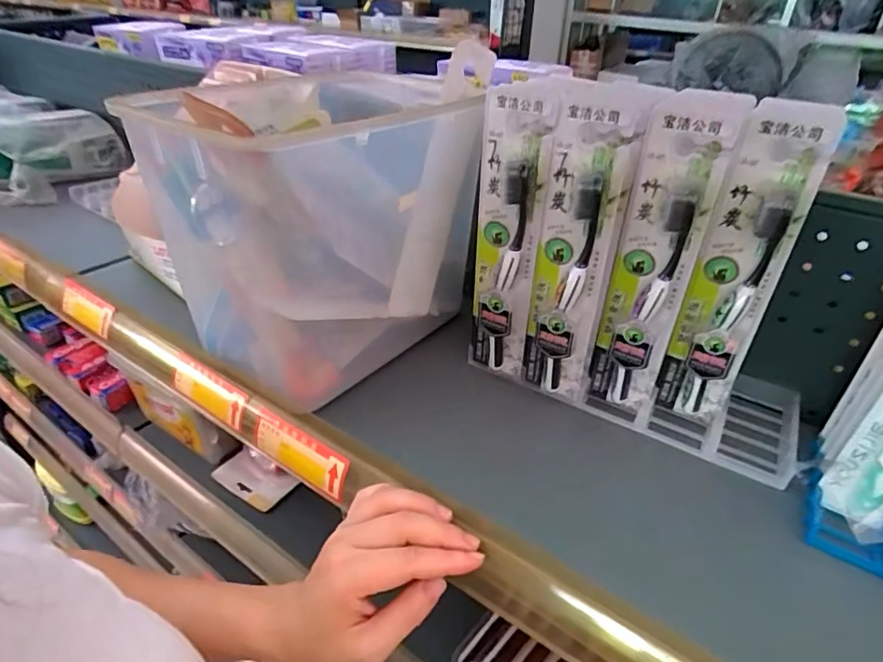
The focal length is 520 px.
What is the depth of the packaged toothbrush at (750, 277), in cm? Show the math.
Opposite edges: (806, 101), (676, 413)
Actual span across the line of sight: about 23.7 cm
Span in pixels = sqrt((806 - 676)^2 + (413 - 101)^2) = 338 px
Depth = focal length * actual span / span in pixels = 520 * 23.7 / 338 = 36.5 cm
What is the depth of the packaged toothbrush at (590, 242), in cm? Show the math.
Opposite edges: (619, 80), (531, 385)
Actual span across the line of sight: about 23.2 cm
Span in pixels = sqrt((619 - 531)^2 + (385 - 80)^2) = 317 px
Depth = focal length * actual span / span in pixels = 520 * 23.2 / 317 = 38.1 cm
